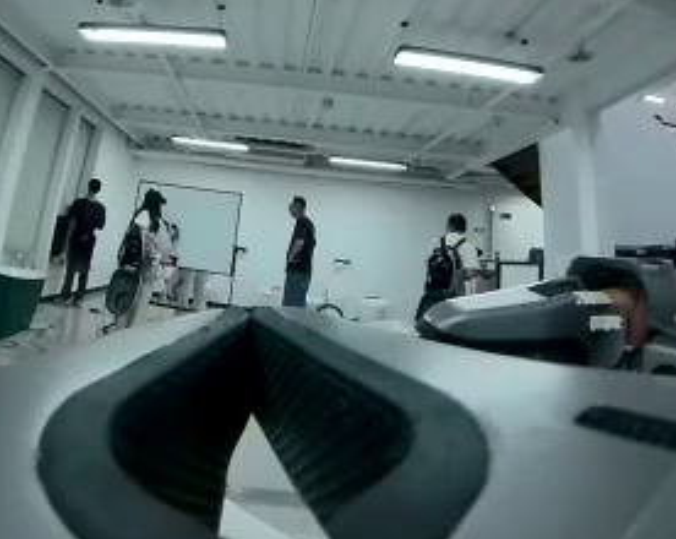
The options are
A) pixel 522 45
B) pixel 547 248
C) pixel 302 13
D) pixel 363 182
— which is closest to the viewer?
pixel 302 13

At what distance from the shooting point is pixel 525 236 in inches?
236.09

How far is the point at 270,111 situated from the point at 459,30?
2.56 metres

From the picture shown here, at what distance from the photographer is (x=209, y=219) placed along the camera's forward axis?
396.9cm

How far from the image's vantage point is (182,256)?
396.0 cm

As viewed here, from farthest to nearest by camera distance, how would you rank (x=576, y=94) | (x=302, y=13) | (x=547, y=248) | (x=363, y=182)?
(x=363, y=182)
(x=547, y=248)
(x=576, y=94)
(x=302, y=13)

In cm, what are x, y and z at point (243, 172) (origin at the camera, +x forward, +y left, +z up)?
(485.0, 127.2, 128.5)

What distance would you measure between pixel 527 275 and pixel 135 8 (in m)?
3.99

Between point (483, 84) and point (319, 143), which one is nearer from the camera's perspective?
point (483, 84)

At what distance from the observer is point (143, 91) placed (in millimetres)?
3661

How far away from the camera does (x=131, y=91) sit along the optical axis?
3624 mm

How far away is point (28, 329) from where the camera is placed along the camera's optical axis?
3090mm

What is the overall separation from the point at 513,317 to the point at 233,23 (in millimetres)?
3173

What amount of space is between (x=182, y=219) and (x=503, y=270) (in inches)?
132.32

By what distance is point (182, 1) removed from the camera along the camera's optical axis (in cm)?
212.2

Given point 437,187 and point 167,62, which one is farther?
point 437,187

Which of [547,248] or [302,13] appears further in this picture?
[547,248]

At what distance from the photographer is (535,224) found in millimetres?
6038

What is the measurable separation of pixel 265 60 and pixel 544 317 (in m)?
3.65

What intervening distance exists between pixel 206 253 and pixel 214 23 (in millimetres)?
2480

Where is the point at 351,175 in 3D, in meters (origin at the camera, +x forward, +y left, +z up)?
(5.079, -0.212, 1.273)

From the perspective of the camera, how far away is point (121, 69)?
117.78 inches

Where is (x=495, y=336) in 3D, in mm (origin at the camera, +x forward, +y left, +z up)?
(196, -79, -36)
